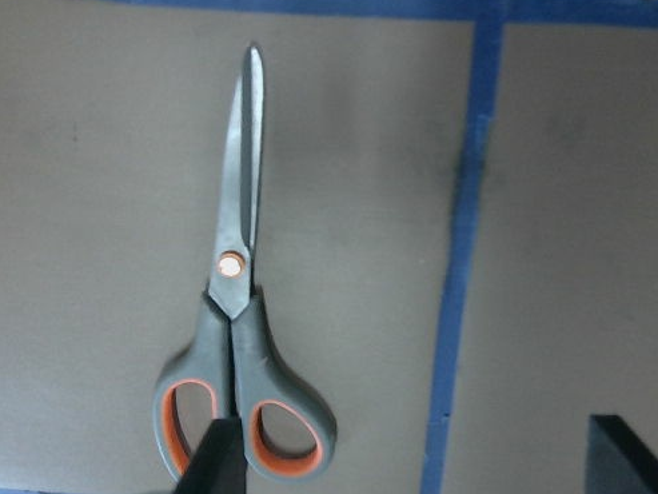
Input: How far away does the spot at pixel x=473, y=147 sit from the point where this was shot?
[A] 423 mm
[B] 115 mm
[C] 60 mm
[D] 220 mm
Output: [D] 220 mm
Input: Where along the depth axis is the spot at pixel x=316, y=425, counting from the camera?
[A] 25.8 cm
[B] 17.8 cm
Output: [A] 25.8 cm
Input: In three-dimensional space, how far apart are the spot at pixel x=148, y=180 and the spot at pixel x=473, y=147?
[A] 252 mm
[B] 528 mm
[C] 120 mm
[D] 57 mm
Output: [C] 120 mm
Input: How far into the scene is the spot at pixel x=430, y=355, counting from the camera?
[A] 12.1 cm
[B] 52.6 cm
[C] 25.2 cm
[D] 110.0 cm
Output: [C] 25.2 cm
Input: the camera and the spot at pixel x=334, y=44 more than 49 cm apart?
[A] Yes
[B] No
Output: [B] No
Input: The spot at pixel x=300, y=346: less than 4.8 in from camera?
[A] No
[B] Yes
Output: [A] No
